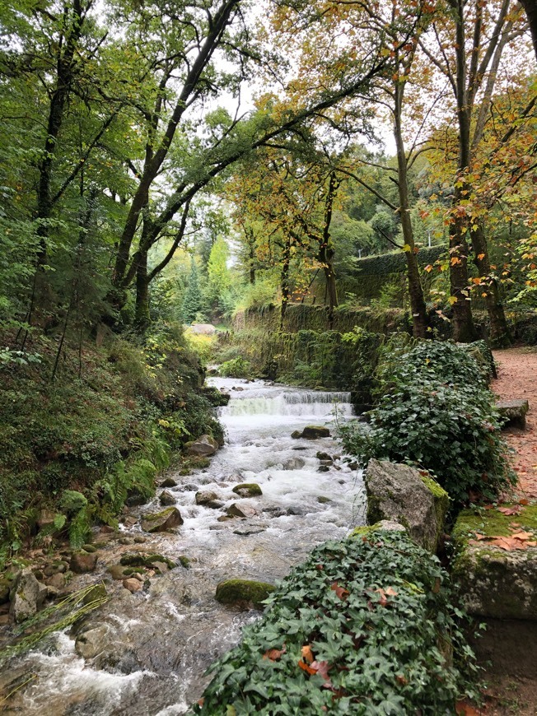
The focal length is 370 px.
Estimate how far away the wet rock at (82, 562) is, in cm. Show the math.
Edges: (69, 561), (97, 561)
True span: about 34.1 cm
Span in the image = 97 - 69 = 28 px
Distance from the camera = focal length * true span / span in the image = 370 * 34.1 / 28 = 450.6 cm
